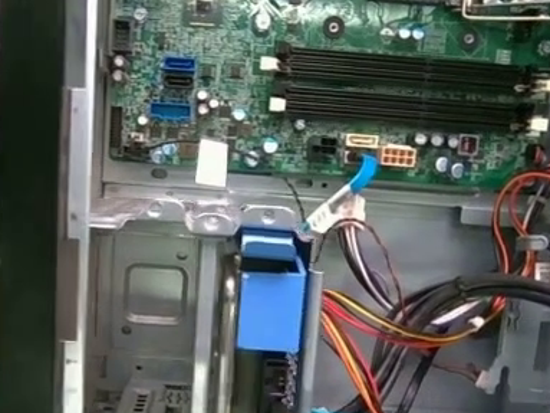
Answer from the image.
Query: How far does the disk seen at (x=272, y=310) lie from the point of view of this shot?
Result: 0.188 metres
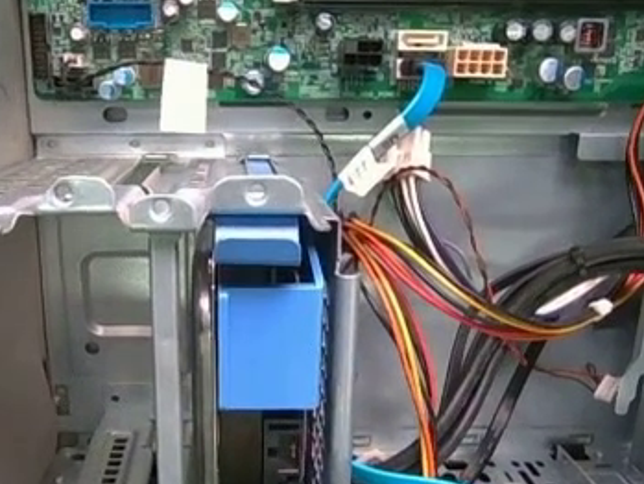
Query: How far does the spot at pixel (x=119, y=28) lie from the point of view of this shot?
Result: 0.261 metres
